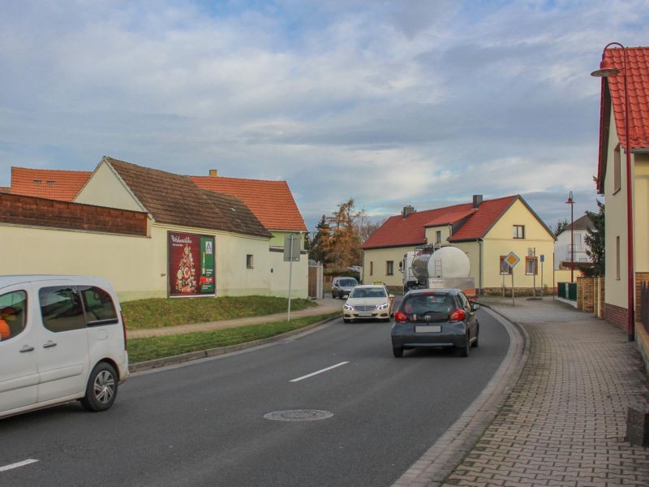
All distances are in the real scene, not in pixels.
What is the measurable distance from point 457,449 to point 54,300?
5.04m

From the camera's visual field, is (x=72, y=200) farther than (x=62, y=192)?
No

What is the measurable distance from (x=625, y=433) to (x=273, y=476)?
12.6ft

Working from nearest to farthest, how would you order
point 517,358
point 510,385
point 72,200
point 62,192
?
point 510,385 < point 517,358 < point 72,200 < point 62,192

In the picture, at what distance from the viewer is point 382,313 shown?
93.8 ft

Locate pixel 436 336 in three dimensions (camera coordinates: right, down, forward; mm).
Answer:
(2384, 1971, 15555)

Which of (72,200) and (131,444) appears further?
(72,200)

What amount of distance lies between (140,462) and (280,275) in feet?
110

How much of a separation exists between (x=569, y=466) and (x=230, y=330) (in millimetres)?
16092

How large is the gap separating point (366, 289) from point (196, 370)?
54.0 ft

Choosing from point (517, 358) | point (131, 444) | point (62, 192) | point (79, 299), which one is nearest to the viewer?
point (131, 444)

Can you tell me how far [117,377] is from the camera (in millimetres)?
9875

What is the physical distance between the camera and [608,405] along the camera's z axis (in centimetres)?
951

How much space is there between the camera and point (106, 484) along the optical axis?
6000mm

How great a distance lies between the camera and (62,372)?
8711 mm

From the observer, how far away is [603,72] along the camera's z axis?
1667 centimetres

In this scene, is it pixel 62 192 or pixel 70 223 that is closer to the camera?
pixel 70 223

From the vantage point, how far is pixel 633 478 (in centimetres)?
596

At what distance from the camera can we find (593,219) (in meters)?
42.4

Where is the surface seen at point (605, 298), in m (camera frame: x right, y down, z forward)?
(9.70, 1.89, 25.30)

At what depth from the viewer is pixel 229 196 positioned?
37.8 m

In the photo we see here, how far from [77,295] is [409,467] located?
495 centimetres

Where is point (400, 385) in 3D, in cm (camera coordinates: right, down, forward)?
(121, 228, 1172)
